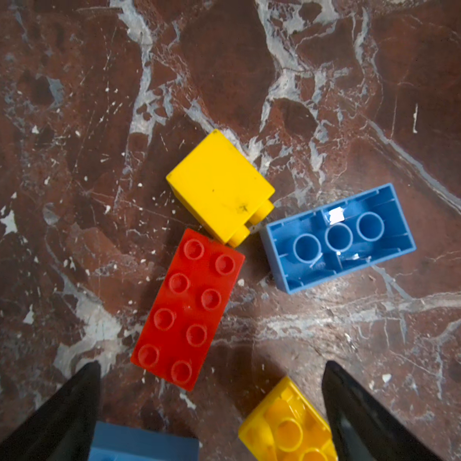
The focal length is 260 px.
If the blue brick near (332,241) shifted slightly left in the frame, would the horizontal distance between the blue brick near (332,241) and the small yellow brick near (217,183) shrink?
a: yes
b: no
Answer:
a
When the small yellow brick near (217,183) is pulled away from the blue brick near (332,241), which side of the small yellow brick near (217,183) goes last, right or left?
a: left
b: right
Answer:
b
